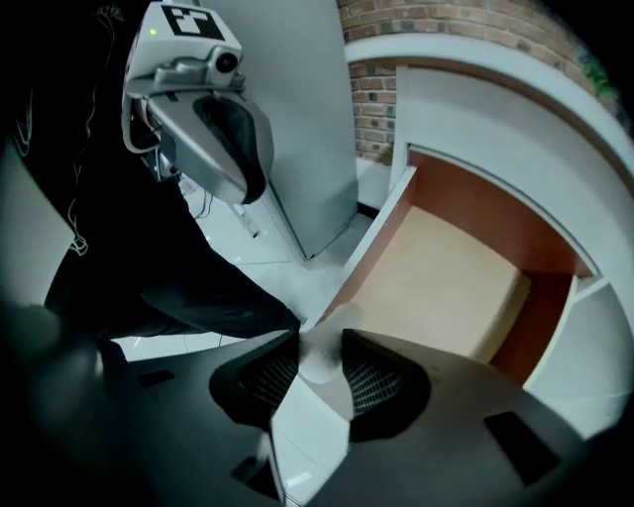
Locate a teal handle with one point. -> There isn't a teal handle in this view.
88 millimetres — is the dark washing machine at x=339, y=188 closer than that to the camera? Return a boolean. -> I can't spot any dark washing machine.
how far away is the spot at x=357, y=262 from the camera in this shot
Use a full sentence. -> The distance between the camera and the spot at x=357, y=262 comes out to 187 millimetres.
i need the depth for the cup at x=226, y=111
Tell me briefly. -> I can't find the cup in this picture.
Point to the open drawer, then give the depth in mm. -> x=381, y=237, 205 millimetres
